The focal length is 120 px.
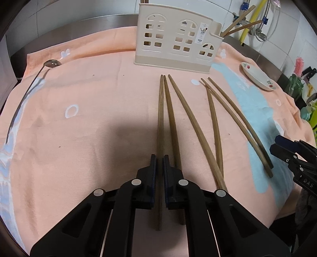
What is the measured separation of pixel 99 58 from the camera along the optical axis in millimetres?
243

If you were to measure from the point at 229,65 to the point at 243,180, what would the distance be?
1.402ft

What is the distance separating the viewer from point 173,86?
20.9 cm

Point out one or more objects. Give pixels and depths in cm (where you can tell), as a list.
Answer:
- cream utensil holder [174,39]: 19.7 cm
- metal spoon [27,93]

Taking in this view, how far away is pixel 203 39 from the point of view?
0.196m

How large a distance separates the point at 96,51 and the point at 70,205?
0.341 meters

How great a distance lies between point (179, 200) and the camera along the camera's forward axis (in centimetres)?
6.5

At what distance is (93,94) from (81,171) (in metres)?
0.121

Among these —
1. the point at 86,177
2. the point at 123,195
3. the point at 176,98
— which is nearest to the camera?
the point at 123,195

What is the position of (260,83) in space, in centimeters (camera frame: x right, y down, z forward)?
(35.5, -15.7, 30.2)

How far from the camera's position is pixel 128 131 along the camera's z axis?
0.467 feet

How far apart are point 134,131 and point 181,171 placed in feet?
0.255

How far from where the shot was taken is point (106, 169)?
0.366 feet

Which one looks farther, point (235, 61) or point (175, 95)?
point (235, 61)

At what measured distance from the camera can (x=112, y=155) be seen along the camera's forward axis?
12.1 cm

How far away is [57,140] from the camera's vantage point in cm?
11.5

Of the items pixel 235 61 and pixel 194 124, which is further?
pixel 235 61

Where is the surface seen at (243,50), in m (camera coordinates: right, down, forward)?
(0.379, -0.352, 0.375)
